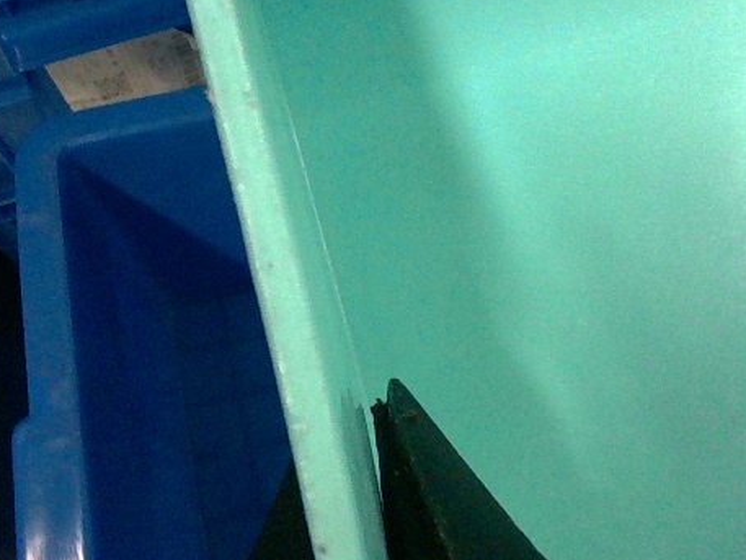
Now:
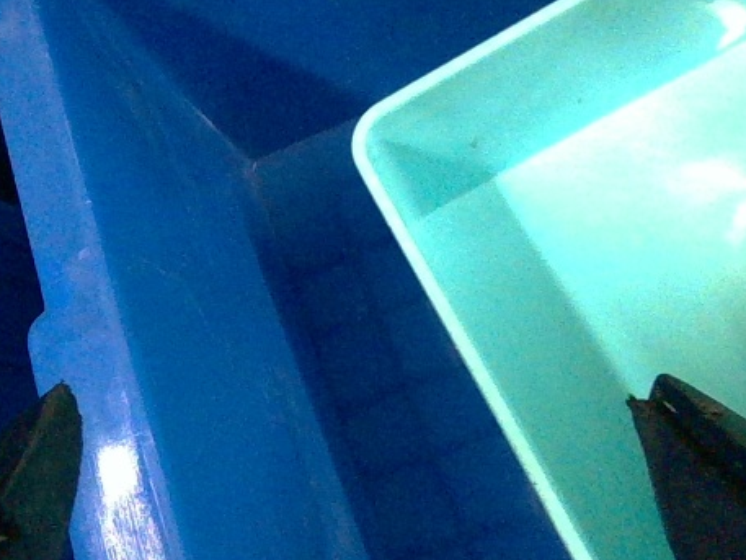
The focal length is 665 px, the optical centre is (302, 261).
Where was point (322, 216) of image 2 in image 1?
[226, 364]
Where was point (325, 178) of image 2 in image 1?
[234, 334]
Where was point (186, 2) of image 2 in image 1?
[157, 204]
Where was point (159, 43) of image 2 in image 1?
[130, 226]
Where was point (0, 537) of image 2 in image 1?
on the gripper
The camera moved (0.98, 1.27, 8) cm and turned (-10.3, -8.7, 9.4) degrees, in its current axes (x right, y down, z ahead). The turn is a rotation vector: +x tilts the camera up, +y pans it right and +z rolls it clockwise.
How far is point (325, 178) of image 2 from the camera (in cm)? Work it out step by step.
Match in image 1: (234, 334)
Lens distortion: small
Corrected for the turn = (234, 334) rotated by (10.3, 8.7, -9.4) degrees = (338, 216)
Parallax in y = 216 − 178 = 38 px
Pixels from centre = 216 − 261 = -45 px
Depth = (focal length × move down − pixels from centre × move ahead) / parallax = (665 × 1.27 − (-45) × 8) / 38 = (844.55 − (-360)) / 38 = 1204.55 / 38 = 31.7 cm
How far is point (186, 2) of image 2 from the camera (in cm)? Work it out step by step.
Match in image 1: (157, 204)
Lens distortion: small
Corrected for the turn = (157, 204) rotated by (10.3, 8.7, -9.4) degrees = (240, 100)
Parallax in y = 100 − 2 = 98 px
Pixels from centre = 100 − 261 = -161 px
Depth = (focal length × move down − pixels from centre × move ahead) / parallax = (665 × 1.27 − (-161) × 8) / 98 = (844.55 − (-1288)) / 98 = 2132.55 / 98 = 21.8 cm
